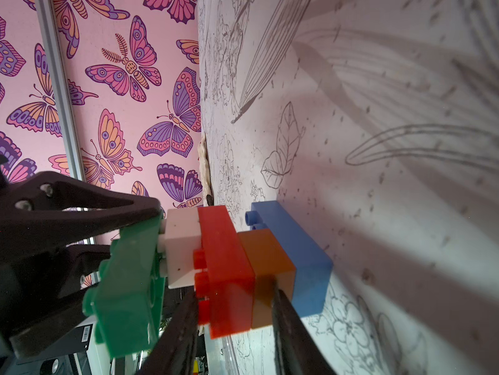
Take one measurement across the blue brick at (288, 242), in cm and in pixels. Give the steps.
Physical size ≈ 6.7 cm
Edge pixels: (265, 201), (323, 303)
Size in the image = √((323 − 265)² + (303 − 201)²) = 117 px
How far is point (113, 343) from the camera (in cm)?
8.4
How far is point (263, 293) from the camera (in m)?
0.094
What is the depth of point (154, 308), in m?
0.092
